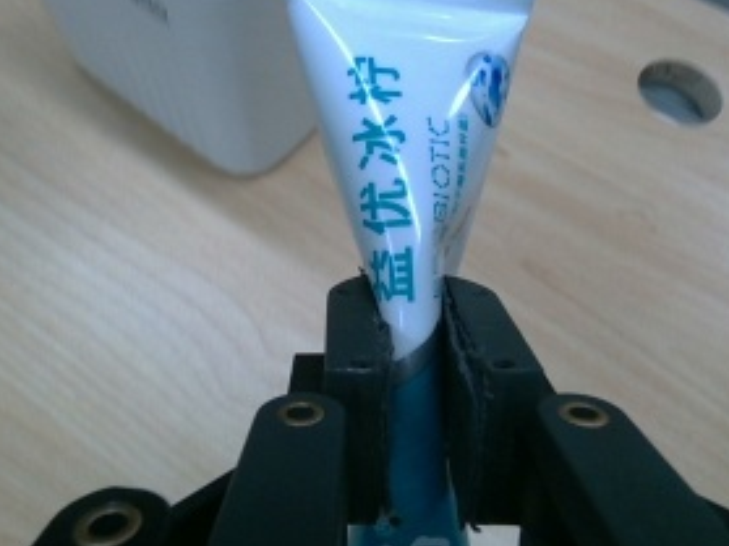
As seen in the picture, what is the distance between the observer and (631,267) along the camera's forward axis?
28.1 centimetres

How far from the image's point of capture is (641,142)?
31.7 cm

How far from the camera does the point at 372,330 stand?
0.085m

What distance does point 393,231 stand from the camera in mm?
87

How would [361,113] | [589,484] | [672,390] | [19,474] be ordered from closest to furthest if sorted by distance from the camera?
[589,484] → [361,113] → [19,474] → [672,390]

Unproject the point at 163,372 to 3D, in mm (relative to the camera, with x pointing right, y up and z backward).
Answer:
(-86, -42, -239)

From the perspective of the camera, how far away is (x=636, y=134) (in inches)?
12.57

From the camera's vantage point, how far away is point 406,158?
86 mm

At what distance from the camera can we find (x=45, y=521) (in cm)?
21.0

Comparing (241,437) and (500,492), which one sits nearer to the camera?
(500,492)

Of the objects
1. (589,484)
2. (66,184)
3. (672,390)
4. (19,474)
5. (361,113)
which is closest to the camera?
(589,484)

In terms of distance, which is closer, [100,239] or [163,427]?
[163,427]

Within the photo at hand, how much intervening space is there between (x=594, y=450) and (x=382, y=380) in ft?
0.090

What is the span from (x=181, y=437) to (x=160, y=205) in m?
0.114

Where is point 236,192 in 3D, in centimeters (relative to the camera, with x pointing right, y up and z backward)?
(-6.4, 4.0, -28.2)

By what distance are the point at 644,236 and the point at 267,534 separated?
28.5 cm

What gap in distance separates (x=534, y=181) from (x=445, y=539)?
0.241 meters

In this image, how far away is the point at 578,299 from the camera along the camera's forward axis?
27.1 cm

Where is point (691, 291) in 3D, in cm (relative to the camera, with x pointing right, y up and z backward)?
(15.9, -0.9, -27.7)

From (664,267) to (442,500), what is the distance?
23.9cm

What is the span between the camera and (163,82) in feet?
0.807

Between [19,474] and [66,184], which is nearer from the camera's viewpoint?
[19,474]
